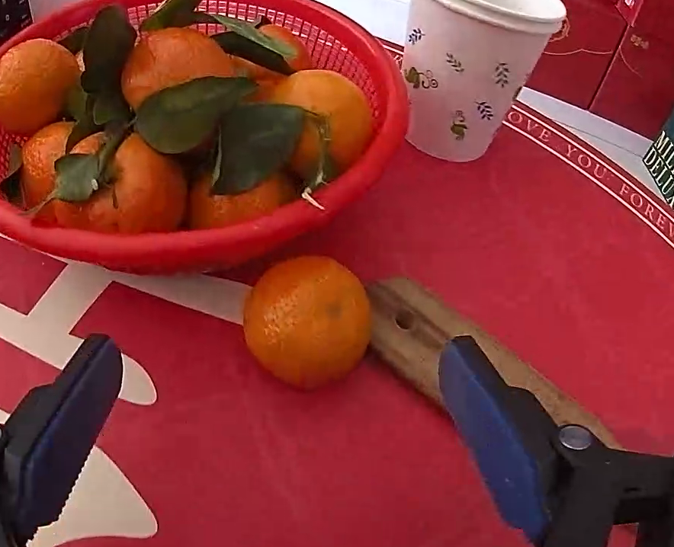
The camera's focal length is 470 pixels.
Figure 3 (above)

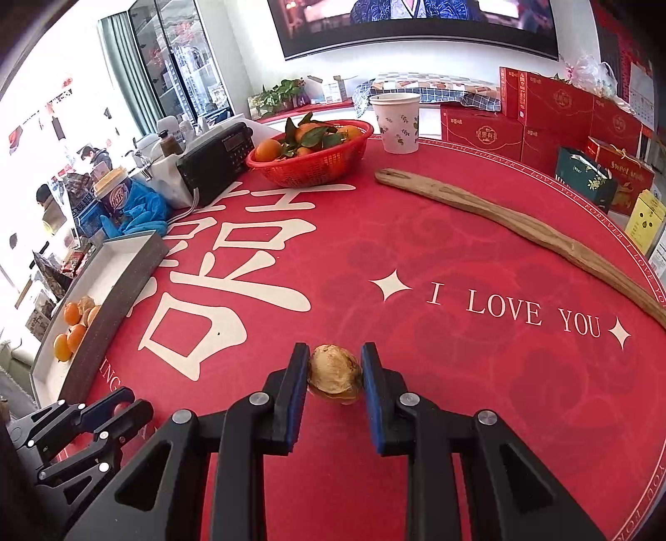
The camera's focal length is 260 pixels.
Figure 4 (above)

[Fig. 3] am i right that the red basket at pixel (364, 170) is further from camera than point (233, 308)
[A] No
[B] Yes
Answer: A
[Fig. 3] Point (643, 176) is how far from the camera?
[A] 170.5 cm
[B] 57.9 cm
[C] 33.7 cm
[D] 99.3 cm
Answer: D
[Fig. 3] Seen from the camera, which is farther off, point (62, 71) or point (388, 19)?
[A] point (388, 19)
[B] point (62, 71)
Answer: A
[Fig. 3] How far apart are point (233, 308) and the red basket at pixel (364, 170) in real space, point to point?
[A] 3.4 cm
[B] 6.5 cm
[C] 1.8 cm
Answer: B
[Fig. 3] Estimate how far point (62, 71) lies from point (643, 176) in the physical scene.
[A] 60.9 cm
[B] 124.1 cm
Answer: B
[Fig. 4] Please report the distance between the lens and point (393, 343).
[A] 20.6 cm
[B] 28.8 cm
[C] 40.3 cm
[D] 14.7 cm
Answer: D
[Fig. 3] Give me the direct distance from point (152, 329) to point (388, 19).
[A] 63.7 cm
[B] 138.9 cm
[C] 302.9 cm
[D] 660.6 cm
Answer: B
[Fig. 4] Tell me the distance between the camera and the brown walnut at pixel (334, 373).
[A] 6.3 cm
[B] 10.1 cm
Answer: B
